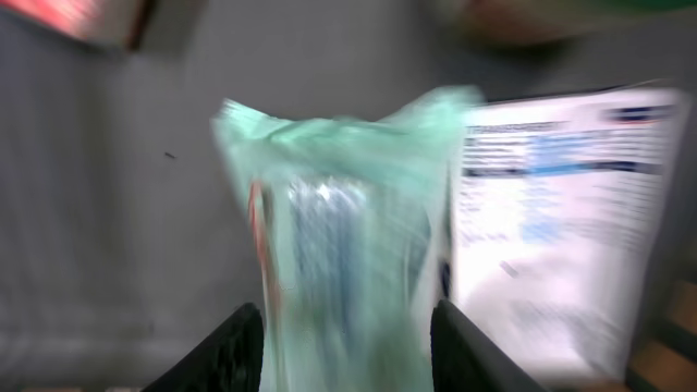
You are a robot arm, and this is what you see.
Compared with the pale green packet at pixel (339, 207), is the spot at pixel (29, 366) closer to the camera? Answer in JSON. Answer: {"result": false}
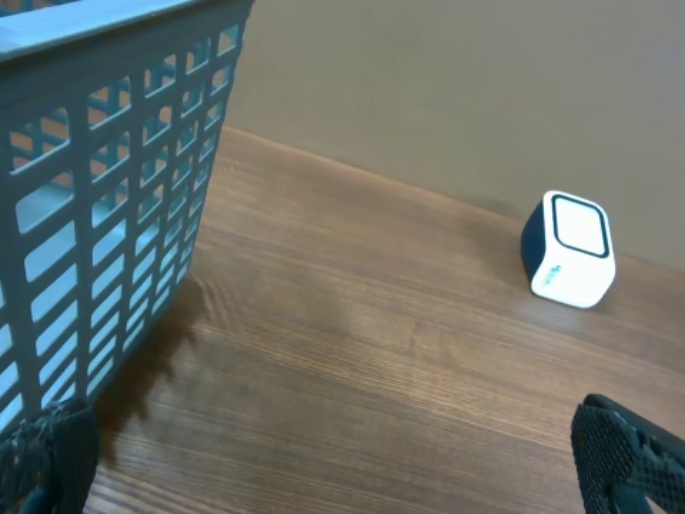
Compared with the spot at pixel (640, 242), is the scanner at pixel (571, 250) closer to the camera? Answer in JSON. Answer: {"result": true}
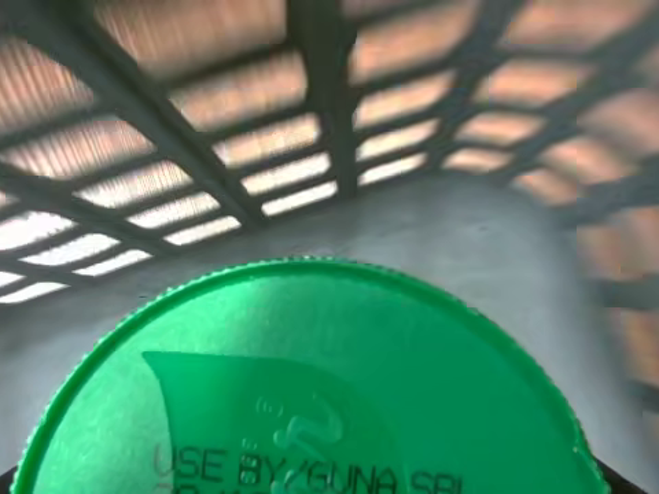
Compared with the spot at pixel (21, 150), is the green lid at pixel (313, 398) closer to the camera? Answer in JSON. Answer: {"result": true}
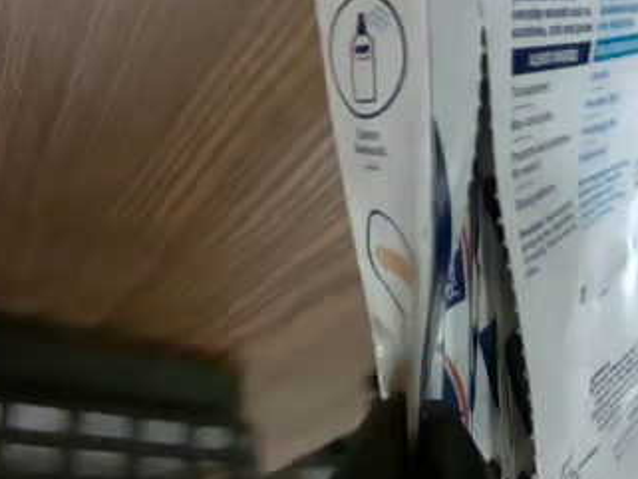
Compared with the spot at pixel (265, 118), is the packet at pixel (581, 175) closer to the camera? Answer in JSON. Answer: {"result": true}
